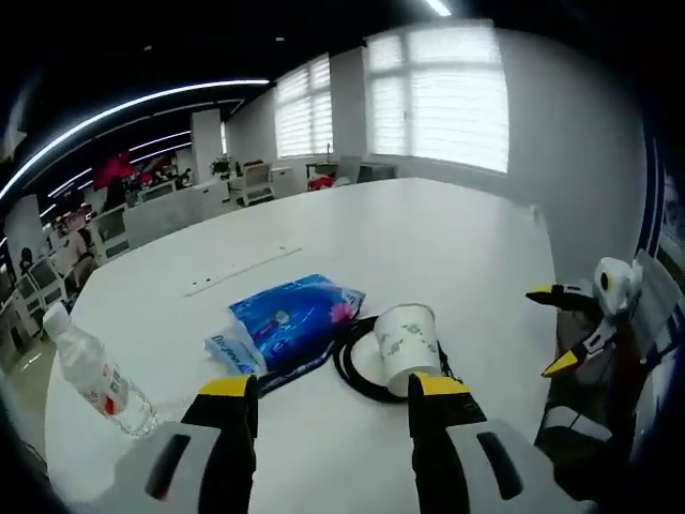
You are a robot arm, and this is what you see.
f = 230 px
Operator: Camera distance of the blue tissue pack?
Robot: The blue tissue pack sits about 236 mm away.
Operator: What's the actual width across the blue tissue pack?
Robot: I'd put it at 108 mm.
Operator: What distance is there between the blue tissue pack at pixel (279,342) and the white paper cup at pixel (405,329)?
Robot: Roughly 135 mm in a straight line.
